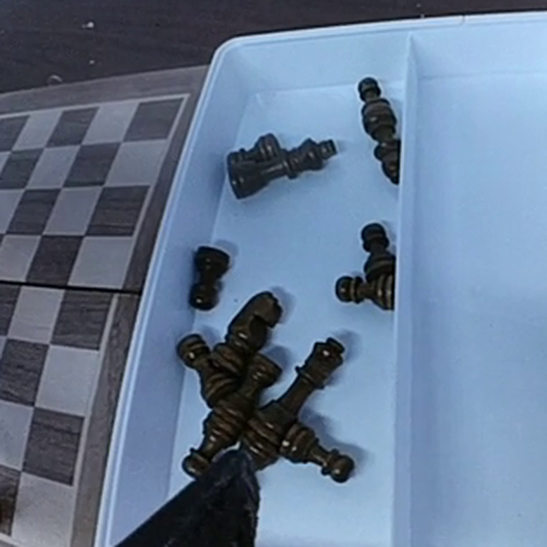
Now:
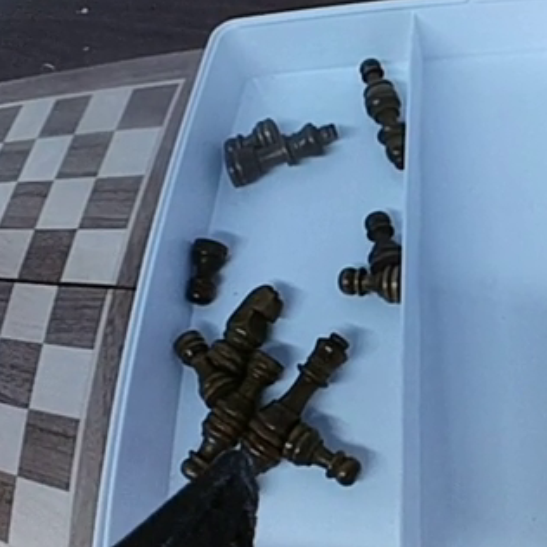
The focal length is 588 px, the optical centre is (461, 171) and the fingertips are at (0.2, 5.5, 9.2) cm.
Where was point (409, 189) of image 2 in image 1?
[403, 203]
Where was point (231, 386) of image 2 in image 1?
[231, 387]
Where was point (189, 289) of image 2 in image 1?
[192, 295]
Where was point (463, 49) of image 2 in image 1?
[457, 69]
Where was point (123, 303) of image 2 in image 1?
[129, 307]
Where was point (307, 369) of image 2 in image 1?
[304, 371]
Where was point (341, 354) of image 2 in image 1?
[337, 357]
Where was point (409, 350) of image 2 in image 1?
[402, 355]
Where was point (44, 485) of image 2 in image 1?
[48, 480]
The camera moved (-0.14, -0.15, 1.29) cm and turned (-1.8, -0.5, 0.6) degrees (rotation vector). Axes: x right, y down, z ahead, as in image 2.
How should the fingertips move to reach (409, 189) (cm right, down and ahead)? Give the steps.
In image 1: (403, 203)
Lens distortion: small
With the camera's turn undone = (403, 203) rotated by (1.8, 0.5, -0.6) degrees = (408, 185)
Disparity in y = 185 - 189 = -4 px, too small to triangulate
Estimated depth ≈ 22.6 cm
Right of the camera = (x - centre x) · depth / focal length = (409 - 461) · 22.6 / 588 = -2.0 cm
Down from the camera = (y - centre y) · depth / focal length = (189 - 171) · 22.6 / 588 = 0.7 cm
Offset = (right, down, depth) - fingertips = (-2.0, 0.7, 22.6) - (0.2, 5.5, 9.2) = (-2.2, -4.8, 13.4) cm
Is that point where the fingertips would close? no
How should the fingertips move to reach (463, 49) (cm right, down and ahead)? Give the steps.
In image 1: (457, 69)
Lens distortion: small
With the camera's turn undone = (457, 69) rotated by (1.8, 0.5, -0.6) degrees = (461, 50)
Disparity in x = 461 - 463 = -2 px, too small to triangulate
Estimated depth ≈ 30.0 cm
Right of the camera = (x - centre x) · depth / focal length = (463 - 461) · 30.0 / 588 = 0.1 cm
Down from the camera = (y - centre y) · depth / focal length = (49 - 171) · 30.0 / 588 = -6.2 cm
Offset = (right, down, depth) - fingertips = (0.1, -6.2, 30.0) - (0.2, 5.5, 9.2) = (-0.1, -11.7, 20.8) cm
Is that point where the fingertips would close? no
